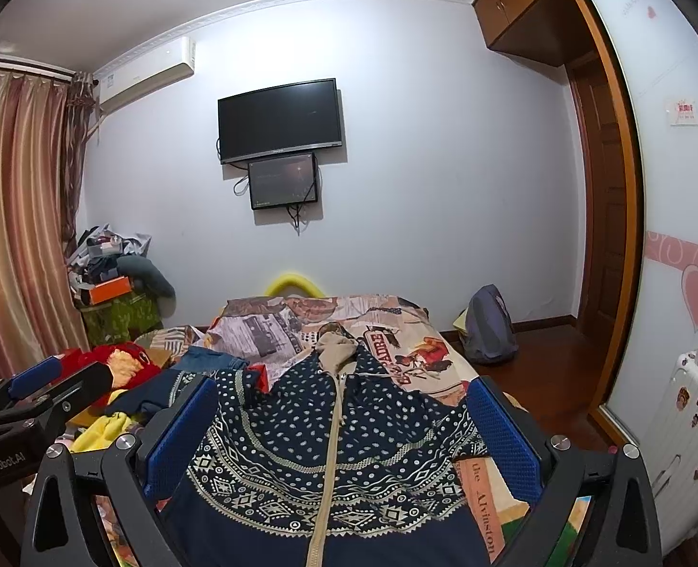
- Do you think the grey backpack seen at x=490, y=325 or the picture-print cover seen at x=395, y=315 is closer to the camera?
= picture-print cover
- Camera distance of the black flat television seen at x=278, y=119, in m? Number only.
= 1.476
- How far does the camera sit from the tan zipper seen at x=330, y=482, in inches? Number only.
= 13.5
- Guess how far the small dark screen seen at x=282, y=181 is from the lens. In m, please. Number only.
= 1.564
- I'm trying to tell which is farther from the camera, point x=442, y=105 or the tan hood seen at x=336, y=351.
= point x=442, y=105
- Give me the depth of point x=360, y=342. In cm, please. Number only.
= 83.2
